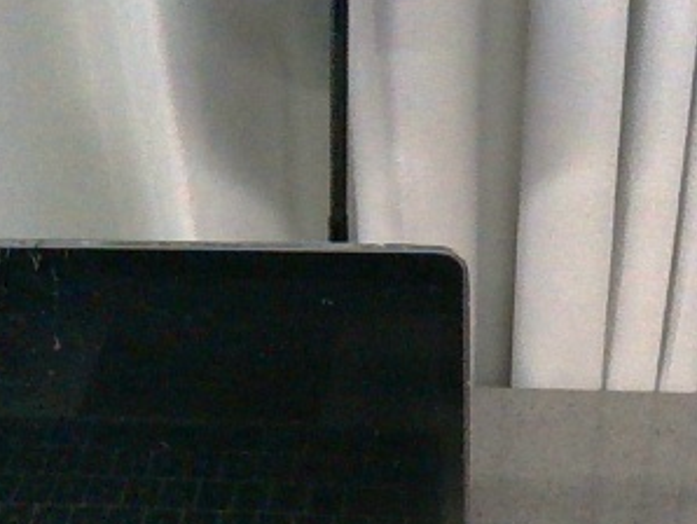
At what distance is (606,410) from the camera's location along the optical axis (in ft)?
1.930

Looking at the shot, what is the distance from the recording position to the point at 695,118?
0.523 m

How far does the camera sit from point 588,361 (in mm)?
608

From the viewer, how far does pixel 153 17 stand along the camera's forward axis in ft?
1.810

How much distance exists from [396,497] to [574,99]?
26.9 cm

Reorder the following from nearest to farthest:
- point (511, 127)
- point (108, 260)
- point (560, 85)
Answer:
point (108, 260) → point (560, 85) → point (511, 127)

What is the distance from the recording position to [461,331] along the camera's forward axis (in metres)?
0.319

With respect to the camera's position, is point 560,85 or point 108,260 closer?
point 108,260

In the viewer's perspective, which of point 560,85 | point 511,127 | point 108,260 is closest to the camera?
point 108,260

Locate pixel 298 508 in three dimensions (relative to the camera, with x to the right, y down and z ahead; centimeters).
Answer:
(-2.0, 10.1, 37.7)

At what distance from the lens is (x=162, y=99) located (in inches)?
22.61

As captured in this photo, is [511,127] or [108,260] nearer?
[108,260]

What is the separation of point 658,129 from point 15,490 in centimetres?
38.0

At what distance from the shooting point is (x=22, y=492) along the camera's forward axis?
0.392 meters

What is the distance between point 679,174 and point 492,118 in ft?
0.389

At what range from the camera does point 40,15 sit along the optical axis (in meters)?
0.602

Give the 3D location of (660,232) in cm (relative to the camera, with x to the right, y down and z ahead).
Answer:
(19.1, -1.9, 55.7)

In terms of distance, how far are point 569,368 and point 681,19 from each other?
234mm

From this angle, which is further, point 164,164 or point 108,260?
point 164,164

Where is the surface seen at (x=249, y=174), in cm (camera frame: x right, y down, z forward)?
(-6.1, -5.4, 61.7)

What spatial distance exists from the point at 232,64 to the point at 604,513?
34.2cm

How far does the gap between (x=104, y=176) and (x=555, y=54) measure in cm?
31.3

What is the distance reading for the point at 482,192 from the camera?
0.599 metres
